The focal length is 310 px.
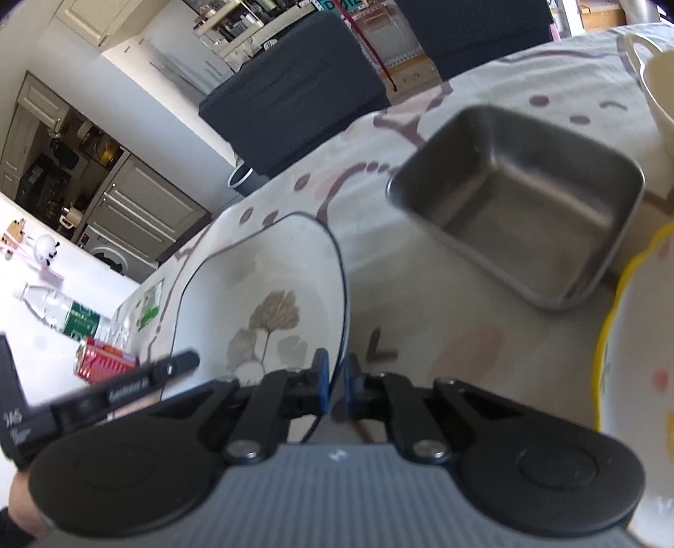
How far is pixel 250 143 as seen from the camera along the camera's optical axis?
0.71 m

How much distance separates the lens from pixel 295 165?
39.4cm

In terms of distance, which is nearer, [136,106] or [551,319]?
[551,319]

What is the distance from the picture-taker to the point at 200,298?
0.21 metres

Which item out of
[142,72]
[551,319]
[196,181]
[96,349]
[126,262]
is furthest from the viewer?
[126,262]

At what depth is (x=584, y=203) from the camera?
6.55 inches

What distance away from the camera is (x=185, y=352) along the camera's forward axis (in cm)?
20.5

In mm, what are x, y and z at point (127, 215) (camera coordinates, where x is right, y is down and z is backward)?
(-1745, -617, -2155)

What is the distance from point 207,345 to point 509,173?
0.26 metres

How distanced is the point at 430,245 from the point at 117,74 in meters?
2.14

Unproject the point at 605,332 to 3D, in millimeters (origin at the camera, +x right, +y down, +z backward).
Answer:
(122, 20, -103)

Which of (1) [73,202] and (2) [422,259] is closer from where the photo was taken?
(2) [422,259]

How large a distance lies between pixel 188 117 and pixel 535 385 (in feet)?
7.35

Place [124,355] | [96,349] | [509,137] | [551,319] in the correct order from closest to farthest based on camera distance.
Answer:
[551,319] < [509,137] < [96,349] < [124,355]

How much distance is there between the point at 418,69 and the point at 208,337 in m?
1.94

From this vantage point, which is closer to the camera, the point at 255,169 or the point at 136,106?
the point at 255,169

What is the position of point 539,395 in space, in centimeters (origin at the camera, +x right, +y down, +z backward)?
(11.3, 5.9, -14.2)

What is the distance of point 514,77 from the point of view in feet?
0.82

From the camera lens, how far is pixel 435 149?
0.698 ft

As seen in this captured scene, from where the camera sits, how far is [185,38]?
1.50 m

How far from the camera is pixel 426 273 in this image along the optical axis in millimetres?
218

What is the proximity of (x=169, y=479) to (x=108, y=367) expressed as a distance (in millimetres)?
405

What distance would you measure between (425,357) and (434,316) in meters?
0.03
